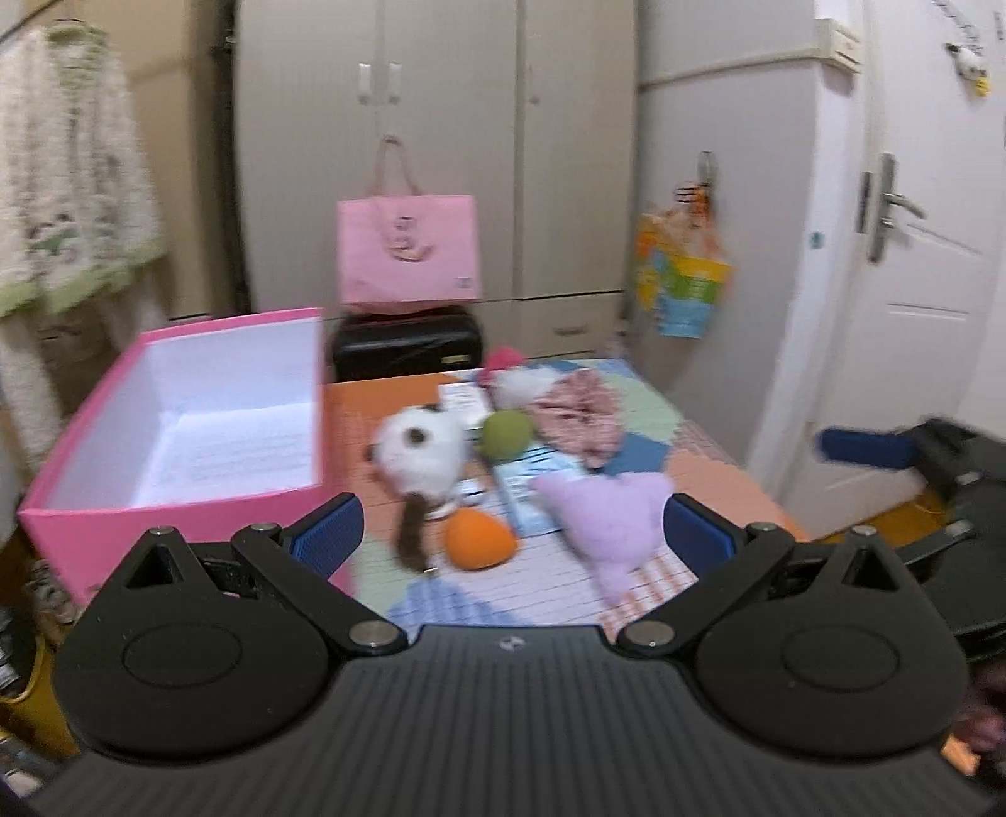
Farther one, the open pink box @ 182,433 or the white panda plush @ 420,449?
open pink box
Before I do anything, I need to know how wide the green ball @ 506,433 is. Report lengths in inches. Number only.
2.0
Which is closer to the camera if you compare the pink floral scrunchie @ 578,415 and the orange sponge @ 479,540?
orange sponge
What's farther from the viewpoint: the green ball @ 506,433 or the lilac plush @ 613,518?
green ball
